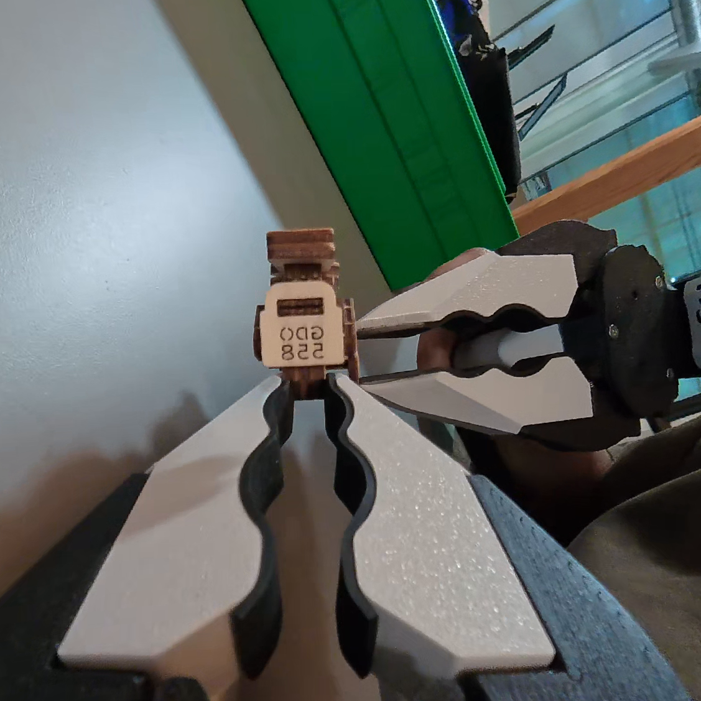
If you measured straight from the spot at 415,33 to the spot at 377,167 with a ruler, what would you get? Answer: 78 millimeters
Find the distance between the spot at 415,33 and the camera. Answer: 348 millimeters
How far is the spot at 377,167 from where the picture was taken? Answer: 389 millimeters
Estimate how far from the lens the spot at 96,119 is. Answer: 179 millimeters
